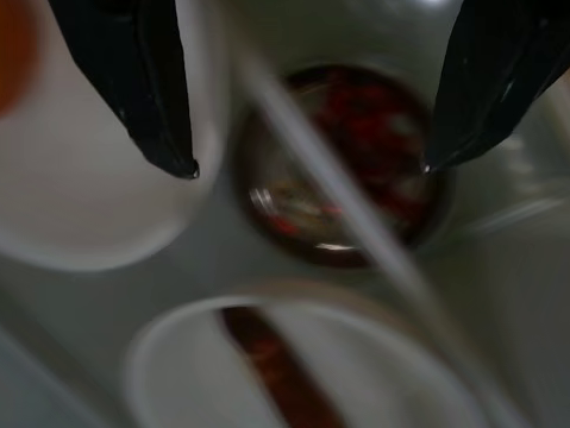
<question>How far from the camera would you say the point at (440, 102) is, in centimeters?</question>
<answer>10.0</answer>
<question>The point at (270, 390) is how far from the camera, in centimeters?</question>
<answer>21.9</answer>
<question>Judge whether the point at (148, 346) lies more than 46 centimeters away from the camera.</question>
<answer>no</answer>
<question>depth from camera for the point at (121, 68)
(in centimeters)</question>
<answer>6.9</answer>
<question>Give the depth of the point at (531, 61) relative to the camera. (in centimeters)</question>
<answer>7.3</answer>
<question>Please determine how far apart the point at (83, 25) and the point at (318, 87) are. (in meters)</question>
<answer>0.318</answer>
